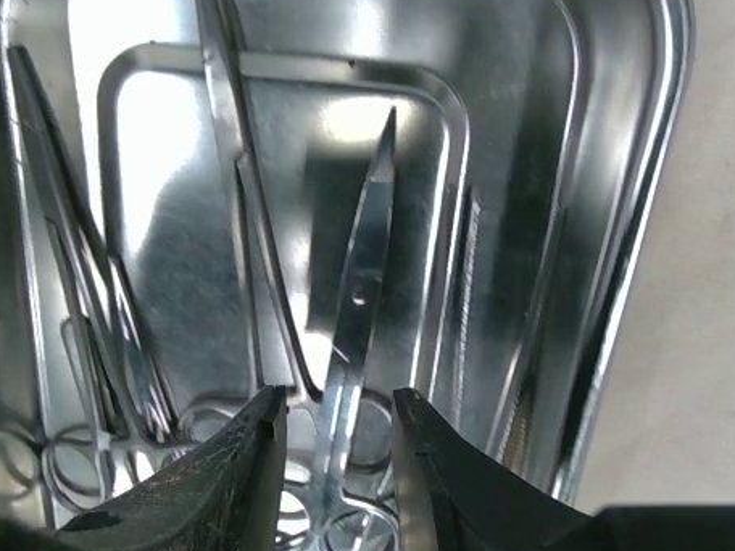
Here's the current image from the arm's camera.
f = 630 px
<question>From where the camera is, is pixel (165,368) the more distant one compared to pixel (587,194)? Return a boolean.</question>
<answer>True</answer>
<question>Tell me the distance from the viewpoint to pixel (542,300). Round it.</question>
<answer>6 inches.</answer>
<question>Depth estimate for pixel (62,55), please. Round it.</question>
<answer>6 inches.</answer>
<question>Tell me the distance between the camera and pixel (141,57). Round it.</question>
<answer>6 inches.</answer>
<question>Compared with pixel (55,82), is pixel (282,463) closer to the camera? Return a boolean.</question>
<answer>True</answer>
